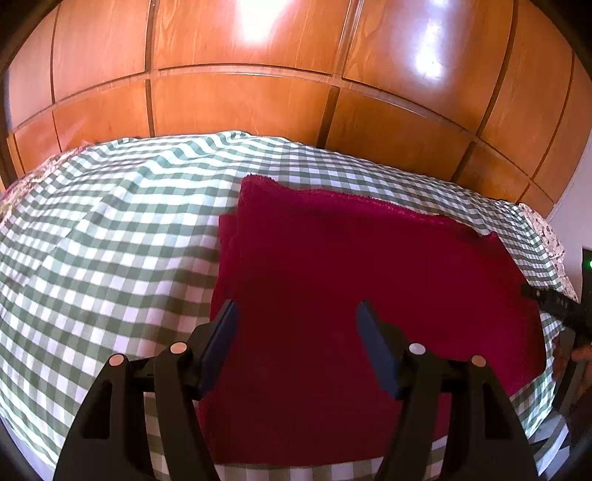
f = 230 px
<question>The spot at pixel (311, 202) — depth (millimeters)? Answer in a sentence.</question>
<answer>Seen from the camera, the spot at pixel (311, 202) lies at a depth of 239 mm.</answer>
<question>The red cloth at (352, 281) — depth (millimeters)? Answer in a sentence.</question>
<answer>Seen from the camera, the red cloth at (352, 281) lies at a depth of 187 mm.</answer>
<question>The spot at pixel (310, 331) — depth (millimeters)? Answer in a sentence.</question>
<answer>Seen from the camera, the spot at pixel (310, 331) lies at a depth of 156 mm.</answer>
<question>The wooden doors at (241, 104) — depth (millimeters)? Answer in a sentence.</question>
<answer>Seen from the camera, the wooden doors at (241, 104) lie at a depth of 381 mm.</answer>
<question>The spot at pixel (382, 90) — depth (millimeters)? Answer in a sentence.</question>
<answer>Seen from the camera, the spot at pixel (382, 90) lies at a depth of 350 mm.</answer>
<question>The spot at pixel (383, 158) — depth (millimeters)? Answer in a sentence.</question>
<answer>Seen from the camera, the spot at pixel (383, 158) lies at a depth of 471 mm.</answer>
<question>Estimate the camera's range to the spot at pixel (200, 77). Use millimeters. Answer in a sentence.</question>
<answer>The camera sees the spot at pixel (200, 77) at a depth of 327 mm.</answer>
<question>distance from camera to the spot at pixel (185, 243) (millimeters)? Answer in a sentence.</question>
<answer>The image puts the spot at pixel (185, 243) at a depth of 211 mm.</answer>
